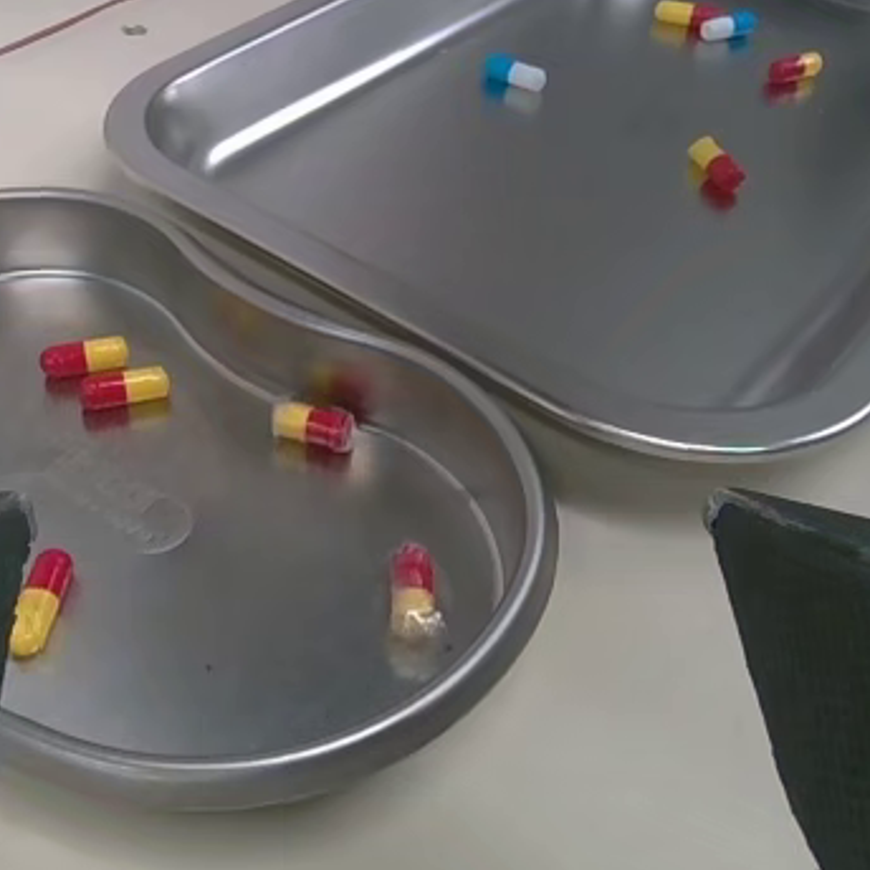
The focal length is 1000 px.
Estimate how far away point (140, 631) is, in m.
0.18
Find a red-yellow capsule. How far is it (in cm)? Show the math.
Pixel: (49, 577)
Edges: (18, 655), (60, 552)
Size in the image = sqrt((60 - 18)^2 + (655 - 552)^2) = 111 px
Physical size: about 2.1 cm
Depth = focal length * physical size / size in the image = 1000 * 2.1 / 111 = 18.9 cm
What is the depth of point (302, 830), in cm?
15.5
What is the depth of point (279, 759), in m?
0.14
